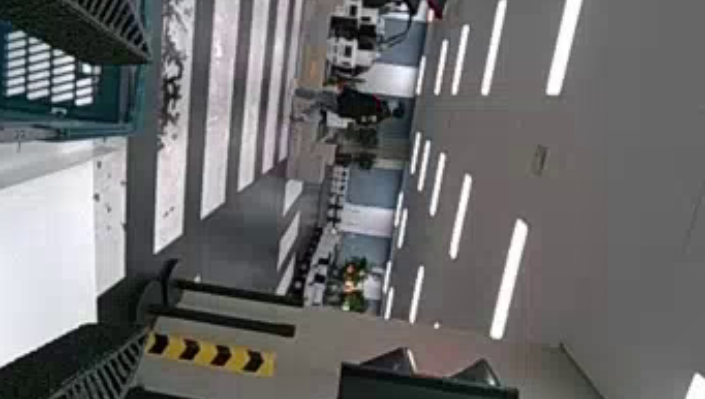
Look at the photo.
How far does the spot at pixel 615,176 sit from the basket @ 44,129?
Answer: 321 cm.
How far does the spot at pixel 579,21 sit from the spot at pixel 699,220?
Answer: 220 cm.
How far does the spot at pixel 561,11 sit from the spot at pixel 371,180?
Answer: 1143 cm.
How far does the spot at pixel 249,118 sit from the spot at pixel 154,120?
Answer: 190 cm.
